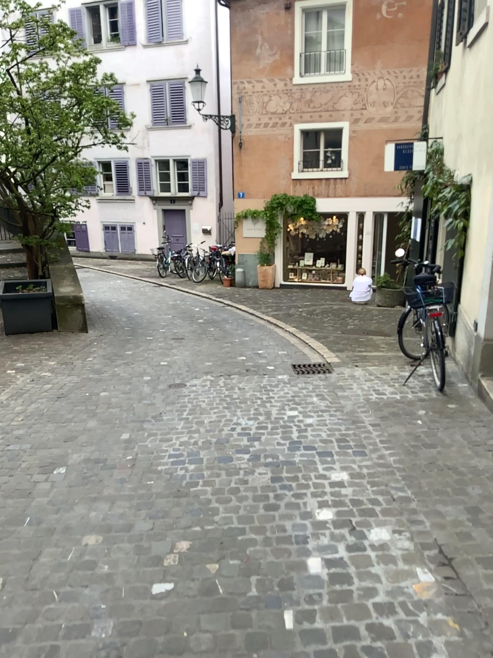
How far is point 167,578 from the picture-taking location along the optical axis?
2.34 m

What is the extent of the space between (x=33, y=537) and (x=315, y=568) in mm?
1395

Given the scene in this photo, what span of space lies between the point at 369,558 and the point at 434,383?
2.85 metres

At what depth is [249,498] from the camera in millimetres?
3002

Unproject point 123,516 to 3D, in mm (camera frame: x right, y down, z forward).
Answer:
(-641, 1022, 2850)

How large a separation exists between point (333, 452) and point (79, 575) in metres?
1.79

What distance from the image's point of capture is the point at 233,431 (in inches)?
156

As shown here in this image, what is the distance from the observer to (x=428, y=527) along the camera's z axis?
264 cm

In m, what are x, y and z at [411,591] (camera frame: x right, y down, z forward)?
(0.67, 1.09, 2.19)

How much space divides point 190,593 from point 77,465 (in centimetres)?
152

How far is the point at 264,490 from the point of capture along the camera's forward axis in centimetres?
308

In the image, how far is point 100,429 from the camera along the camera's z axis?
4.07 meters

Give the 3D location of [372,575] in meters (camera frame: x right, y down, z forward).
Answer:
(0.54, 1.08, 2.30)

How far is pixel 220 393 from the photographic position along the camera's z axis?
4.85 m

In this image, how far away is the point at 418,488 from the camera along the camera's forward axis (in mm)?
3031

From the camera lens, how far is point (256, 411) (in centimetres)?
438
